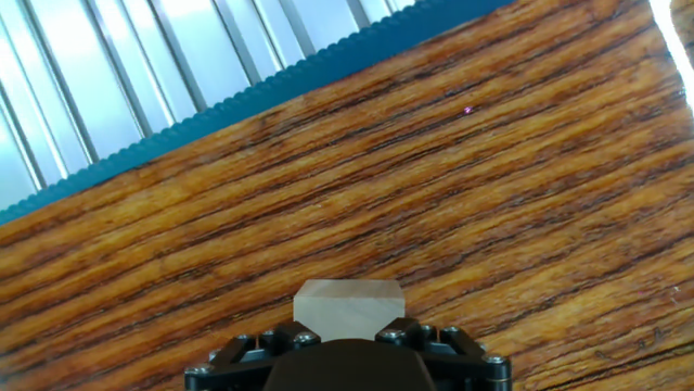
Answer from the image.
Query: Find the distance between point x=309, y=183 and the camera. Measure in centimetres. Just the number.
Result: 31.3
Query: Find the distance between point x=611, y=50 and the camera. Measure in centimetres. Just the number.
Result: 30.7
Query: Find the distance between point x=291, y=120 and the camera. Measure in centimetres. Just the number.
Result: 31.3
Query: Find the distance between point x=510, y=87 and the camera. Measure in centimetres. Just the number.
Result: 30.8
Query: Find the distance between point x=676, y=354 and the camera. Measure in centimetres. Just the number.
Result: 30.4
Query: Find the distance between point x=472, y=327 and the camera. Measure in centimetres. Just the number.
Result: 30.9
